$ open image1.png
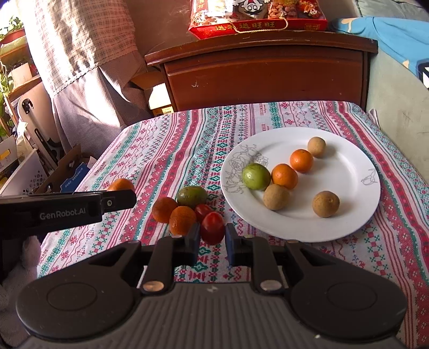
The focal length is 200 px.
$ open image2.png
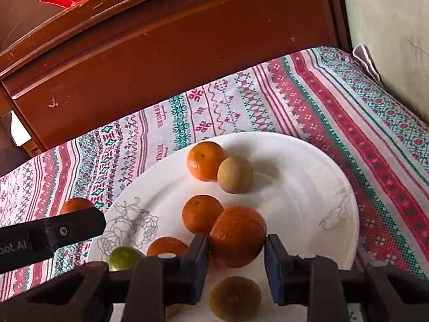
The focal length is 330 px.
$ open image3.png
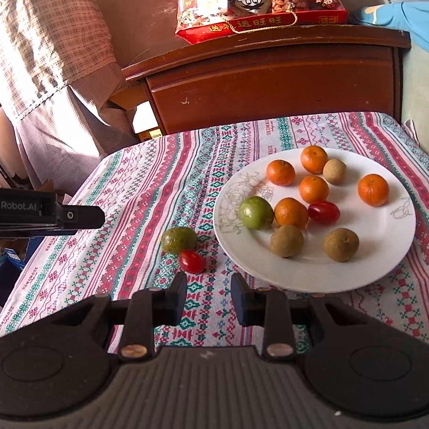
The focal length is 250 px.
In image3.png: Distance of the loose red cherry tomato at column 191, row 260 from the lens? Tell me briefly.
Close to 21.3 centimeters.
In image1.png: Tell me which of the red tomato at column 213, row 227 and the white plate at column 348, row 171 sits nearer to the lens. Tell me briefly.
Closer: the red tomato
